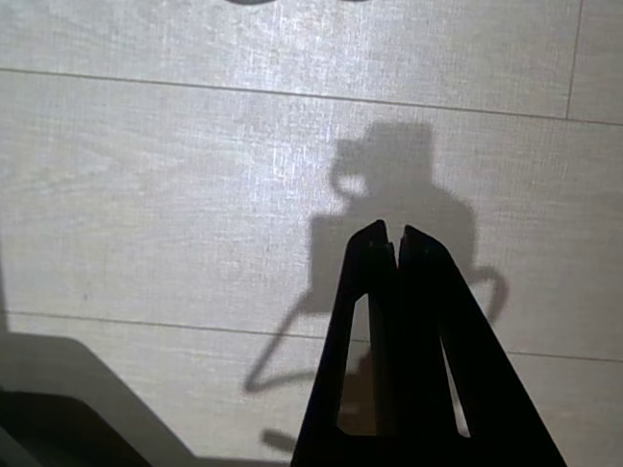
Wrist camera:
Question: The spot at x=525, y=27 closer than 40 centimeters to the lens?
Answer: no

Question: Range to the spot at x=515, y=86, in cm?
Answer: 49.6 centimeters

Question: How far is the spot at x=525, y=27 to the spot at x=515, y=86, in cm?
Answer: 4.6 centimeters

